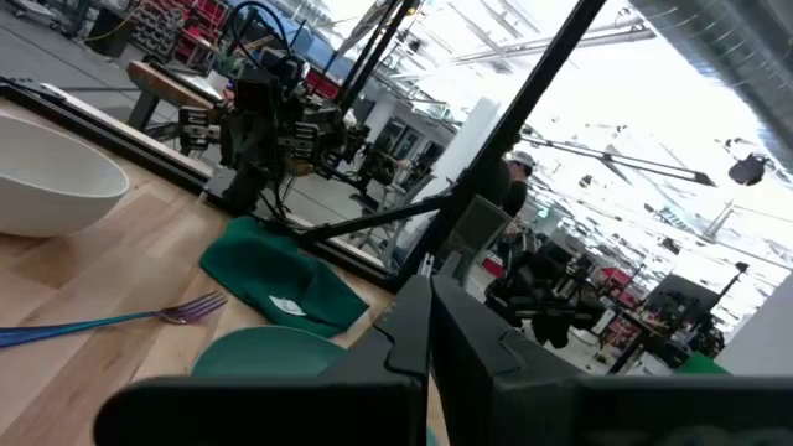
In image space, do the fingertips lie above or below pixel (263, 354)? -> above
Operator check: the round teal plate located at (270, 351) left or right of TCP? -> left
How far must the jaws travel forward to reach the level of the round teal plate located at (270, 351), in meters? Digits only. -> 0.243
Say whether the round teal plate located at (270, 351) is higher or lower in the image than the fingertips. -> lower
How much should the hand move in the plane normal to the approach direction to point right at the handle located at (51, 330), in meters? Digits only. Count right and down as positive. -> (-0.279, 0.124)
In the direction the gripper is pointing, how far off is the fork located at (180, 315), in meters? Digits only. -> 0.251
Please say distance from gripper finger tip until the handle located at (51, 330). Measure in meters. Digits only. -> 0.346
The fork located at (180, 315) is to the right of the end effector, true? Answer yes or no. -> no
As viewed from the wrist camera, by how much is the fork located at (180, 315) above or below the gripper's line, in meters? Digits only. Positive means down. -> 0.167
